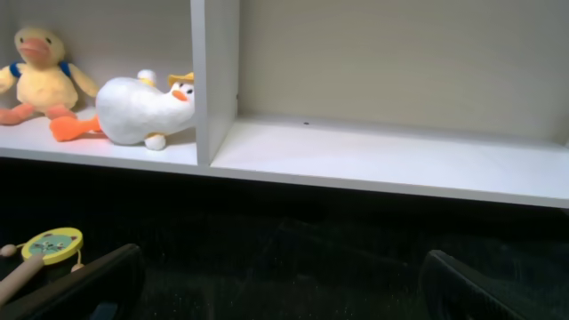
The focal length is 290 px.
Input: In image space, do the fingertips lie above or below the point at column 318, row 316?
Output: Above.
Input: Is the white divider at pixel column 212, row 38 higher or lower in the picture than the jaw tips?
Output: Higher.
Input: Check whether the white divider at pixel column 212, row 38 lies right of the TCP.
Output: no
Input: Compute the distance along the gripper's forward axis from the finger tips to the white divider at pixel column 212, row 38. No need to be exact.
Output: About 23 cm.
